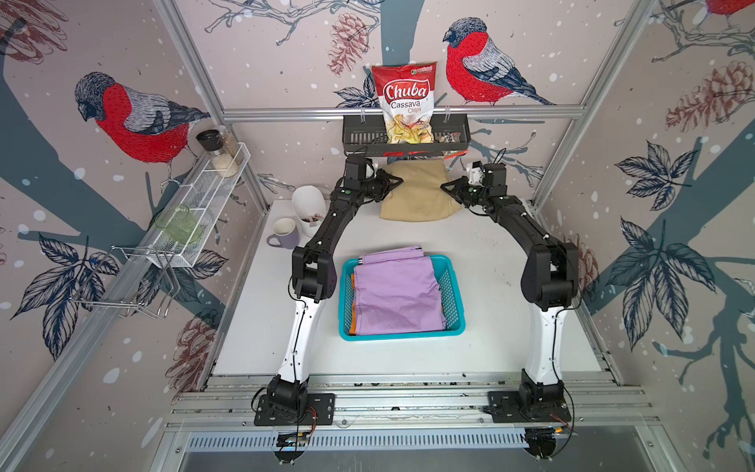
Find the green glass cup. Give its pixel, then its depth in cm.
(178, 220), 70.0 cm
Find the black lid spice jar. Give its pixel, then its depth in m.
(212, 141), 0.798 m
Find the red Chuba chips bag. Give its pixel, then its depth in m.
(406, 91), 0.814 m
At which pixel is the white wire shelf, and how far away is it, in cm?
(180, 238), 68.3 cm
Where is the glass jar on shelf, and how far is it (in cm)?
(226, 164), 84.2 cm
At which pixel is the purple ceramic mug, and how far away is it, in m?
(285, 229), 1.068 m
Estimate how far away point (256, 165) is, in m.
1.135
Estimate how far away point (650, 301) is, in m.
0.746
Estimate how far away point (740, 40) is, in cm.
54.6
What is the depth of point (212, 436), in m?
0.720
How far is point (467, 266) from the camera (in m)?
1.038
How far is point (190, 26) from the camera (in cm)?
77.4
